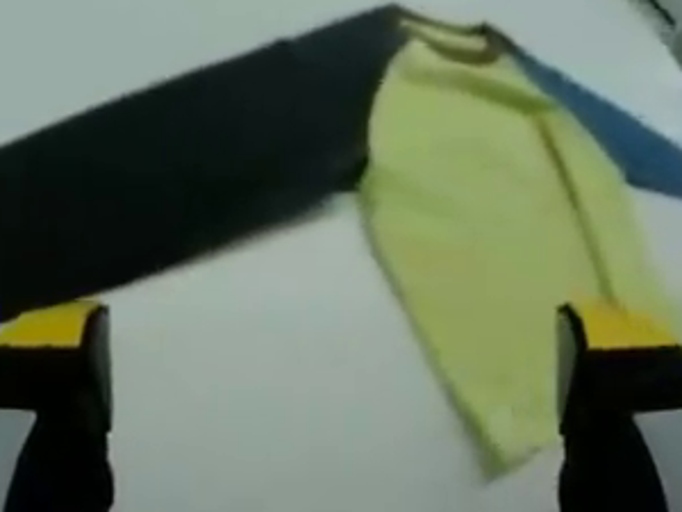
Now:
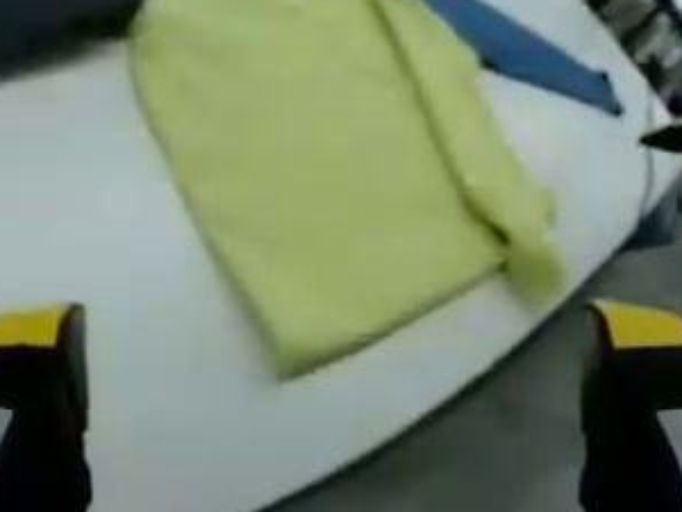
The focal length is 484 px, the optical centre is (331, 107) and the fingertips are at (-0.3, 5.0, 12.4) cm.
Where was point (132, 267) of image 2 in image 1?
[380, 401]
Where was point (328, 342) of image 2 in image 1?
[527, 445]
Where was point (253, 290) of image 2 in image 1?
[473, 408]
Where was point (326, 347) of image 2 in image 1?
[525, 449]
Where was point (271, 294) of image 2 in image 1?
[486, 410]
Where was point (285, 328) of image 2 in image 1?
[497, 438]
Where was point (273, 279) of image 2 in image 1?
[486, 397]
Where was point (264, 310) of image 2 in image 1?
[482, 424]
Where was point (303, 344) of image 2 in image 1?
[510, 449]
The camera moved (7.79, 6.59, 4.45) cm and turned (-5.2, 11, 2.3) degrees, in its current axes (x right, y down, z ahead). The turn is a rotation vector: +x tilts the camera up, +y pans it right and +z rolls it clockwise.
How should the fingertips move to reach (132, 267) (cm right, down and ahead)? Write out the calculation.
In image 1: (380, 401)
Lens distortion: too large to triangulate
Estimated depth: about 19.0 cm
Right of the camera: about -8.7 cm
Down from the camera: about 7.0 cm
From the fingertips = (right, down, depth) - fingertips = (-8.7, 7.0, 19.0) - (-0.3, 5.0, 12.4) = (-8.4, 2.0, 6.6) cm
Would the fingertips close on that exact spot? no
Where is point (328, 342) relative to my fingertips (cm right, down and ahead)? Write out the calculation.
In image 1: (527, 445)
Lens distortion: too large to triangulate
Estimated depth: about 20.4 cm
Right of the camera: about -0.2 cm
Down from the camera: about 10.8 cm
From the fingertips = (right, down, depth) - fingertips = (-0.2, 10.8, 20.4) - (-0.3, 5.0, 12.4) = (0.1, 5.8, 8.0) cm
Would the fingertips close on that exact spot? no
